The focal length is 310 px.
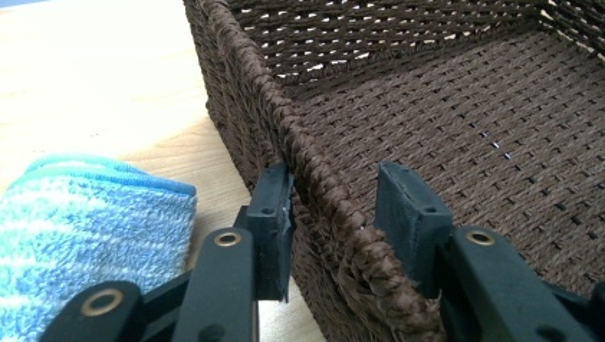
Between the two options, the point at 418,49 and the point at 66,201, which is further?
the point at 418,49

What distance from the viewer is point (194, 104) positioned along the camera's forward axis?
25.6 cm

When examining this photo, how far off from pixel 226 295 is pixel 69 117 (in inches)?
10.11

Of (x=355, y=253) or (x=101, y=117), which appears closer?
(x=355, y=253)

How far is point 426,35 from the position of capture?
0.280 meters

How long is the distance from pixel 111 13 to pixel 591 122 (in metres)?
0.458

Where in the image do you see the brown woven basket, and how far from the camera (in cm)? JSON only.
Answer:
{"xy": [459, 121], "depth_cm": 24.7}

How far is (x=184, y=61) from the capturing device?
0.935 feet

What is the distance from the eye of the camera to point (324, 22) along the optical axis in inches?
8.88

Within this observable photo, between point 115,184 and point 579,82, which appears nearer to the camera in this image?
point 115,184

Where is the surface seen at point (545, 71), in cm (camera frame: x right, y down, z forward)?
(22.9, -9.4, 29.0)

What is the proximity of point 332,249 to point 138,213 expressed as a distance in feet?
0.336

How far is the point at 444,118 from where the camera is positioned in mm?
248

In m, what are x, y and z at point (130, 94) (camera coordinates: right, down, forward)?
(-0.143, -0.064, 0.258)

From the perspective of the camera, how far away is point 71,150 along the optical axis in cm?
22.3

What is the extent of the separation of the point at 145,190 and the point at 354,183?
0.413 ft

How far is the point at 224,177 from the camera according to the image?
21.9 centimetres

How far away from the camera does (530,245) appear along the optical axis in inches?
7.57

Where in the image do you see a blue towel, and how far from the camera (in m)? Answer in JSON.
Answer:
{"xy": [85, 229], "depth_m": 0.125}
